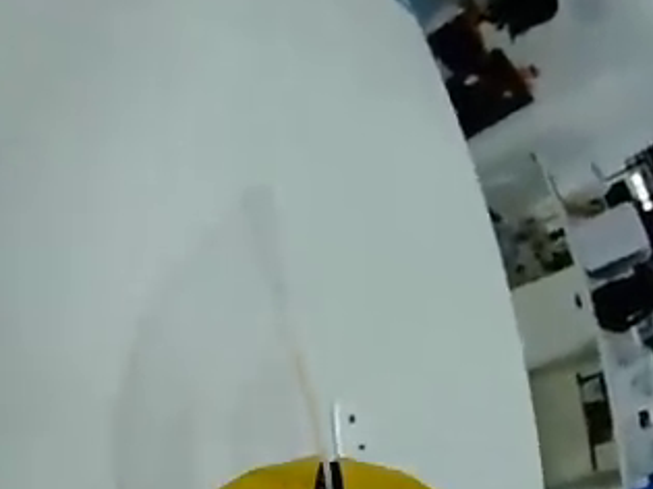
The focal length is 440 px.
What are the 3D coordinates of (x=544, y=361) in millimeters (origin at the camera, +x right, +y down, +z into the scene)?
(1144, 615, 2046)

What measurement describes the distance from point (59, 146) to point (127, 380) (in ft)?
0.685

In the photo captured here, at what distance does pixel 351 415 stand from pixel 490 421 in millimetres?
357

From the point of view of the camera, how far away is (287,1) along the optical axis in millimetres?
761

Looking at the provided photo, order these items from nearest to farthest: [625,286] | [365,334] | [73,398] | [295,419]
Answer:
[73,398] < [295,419] < [365,334] < [625,286]

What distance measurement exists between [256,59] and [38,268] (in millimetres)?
446

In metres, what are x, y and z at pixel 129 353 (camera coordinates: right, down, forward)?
(-0.153, 0.085, 0.309)

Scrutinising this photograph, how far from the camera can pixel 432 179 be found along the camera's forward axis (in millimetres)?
882

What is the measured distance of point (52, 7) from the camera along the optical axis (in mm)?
362

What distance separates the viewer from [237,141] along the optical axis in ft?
1.632

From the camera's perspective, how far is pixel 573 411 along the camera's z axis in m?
3.363

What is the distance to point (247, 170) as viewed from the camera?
49.2 centimetres

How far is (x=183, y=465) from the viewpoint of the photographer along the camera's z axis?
299 millimetres

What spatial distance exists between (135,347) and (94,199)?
0.130m

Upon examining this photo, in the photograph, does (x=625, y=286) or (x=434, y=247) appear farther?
(x=625, y=286)

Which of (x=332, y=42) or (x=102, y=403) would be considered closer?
(x=102, y=403)

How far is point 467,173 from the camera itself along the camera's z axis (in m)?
1.084

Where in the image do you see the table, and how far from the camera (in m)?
(75, 173), 0.330 m
